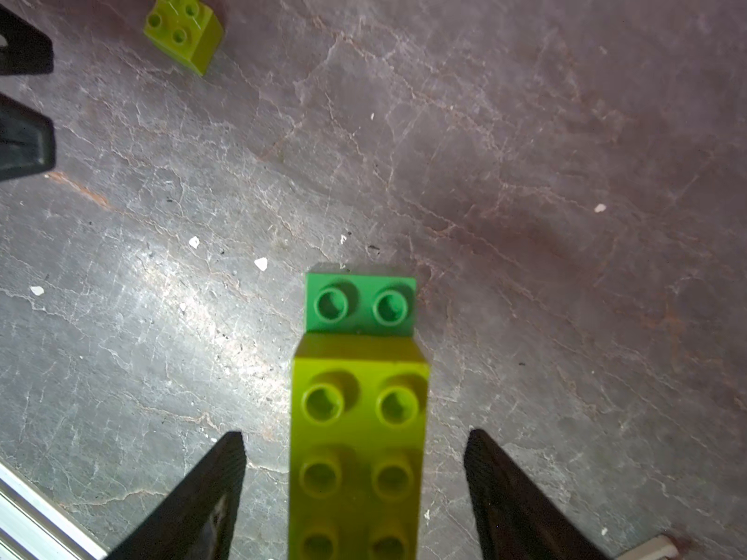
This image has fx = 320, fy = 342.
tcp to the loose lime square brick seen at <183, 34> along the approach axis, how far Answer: 16.5 centimetres
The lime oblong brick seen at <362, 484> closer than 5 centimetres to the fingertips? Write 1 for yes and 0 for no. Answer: 1
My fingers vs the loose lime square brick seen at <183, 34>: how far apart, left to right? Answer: left by 10.3 centimetres
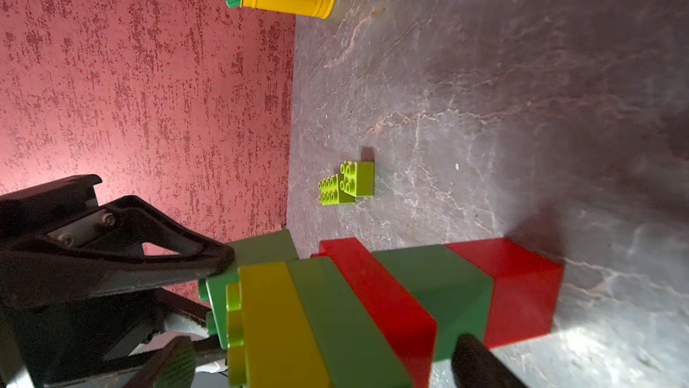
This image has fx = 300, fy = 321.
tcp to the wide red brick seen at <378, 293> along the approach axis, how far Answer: 1.6 centimetres
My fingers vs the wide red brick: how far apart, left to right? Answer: right by 2.0 centimetres
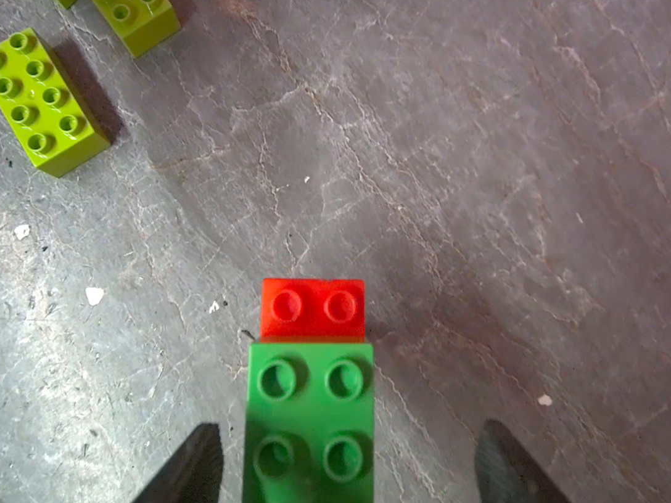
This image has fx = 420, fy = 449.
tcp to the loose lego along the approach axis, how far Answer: 14.4 centimetres
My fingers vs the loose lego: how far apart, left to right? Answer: left by 15.2 centimetres
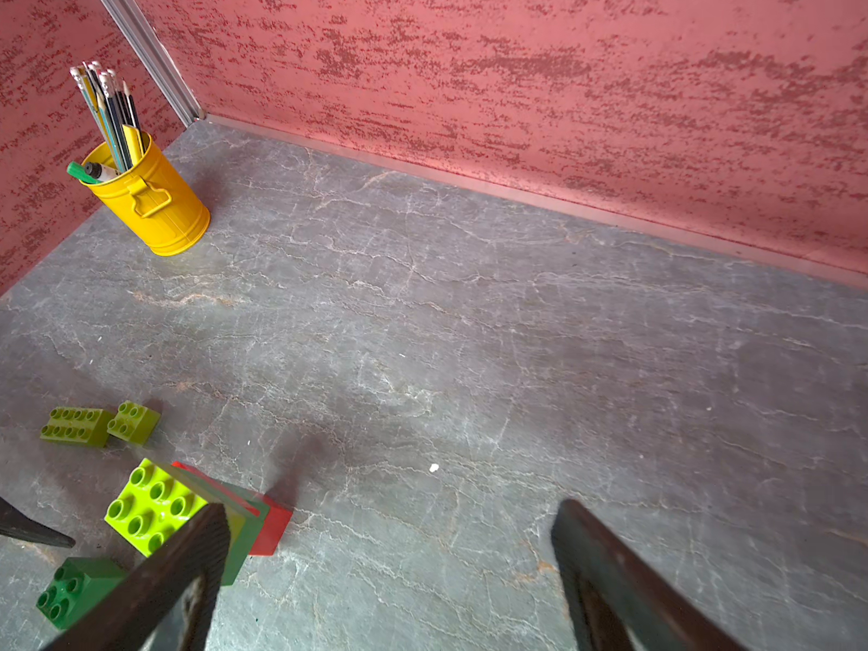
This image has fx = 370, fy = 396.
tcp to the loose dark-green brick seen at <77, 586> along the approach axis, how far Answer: 9.3 centimetres
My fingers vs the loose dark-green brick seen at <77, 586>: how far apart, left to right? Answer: left by 22.7 centimetres
